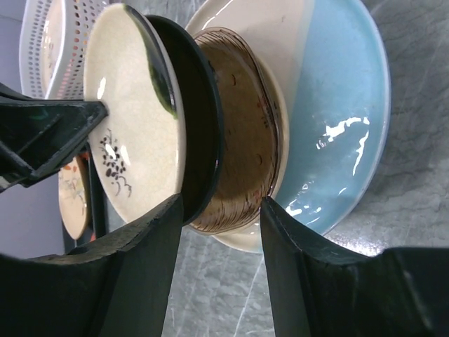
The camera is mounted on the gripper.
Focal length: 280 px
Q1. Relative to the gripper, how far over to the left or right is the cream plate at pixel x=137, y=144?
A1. 7 cm left to line up with the cream plate at pixel x=137, y=144.

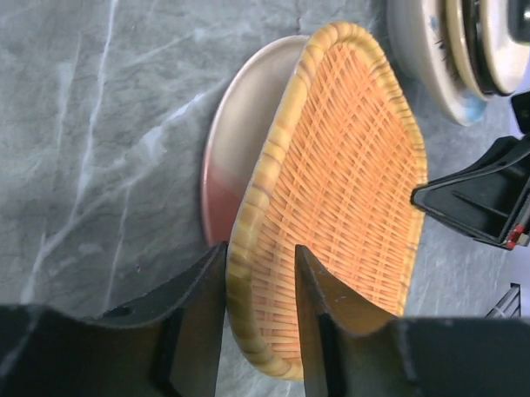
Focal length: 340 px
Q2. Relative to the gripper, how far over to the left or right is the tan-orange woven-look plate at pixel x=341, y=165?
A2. 5 cm right to line up with the tan-orange woven-look plate at pixel x=341, y=165.

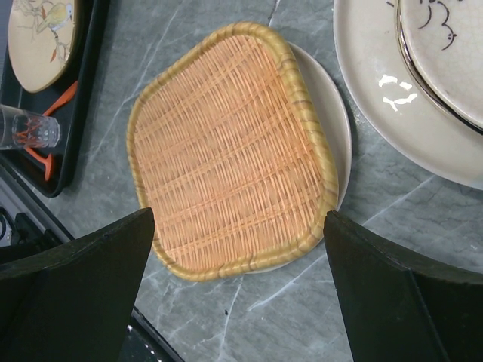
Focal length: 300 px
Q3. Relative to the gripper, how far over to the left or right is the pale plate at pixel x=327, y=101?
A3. 7 cm right to line up with the pale plate at pixel x=327, y=101.

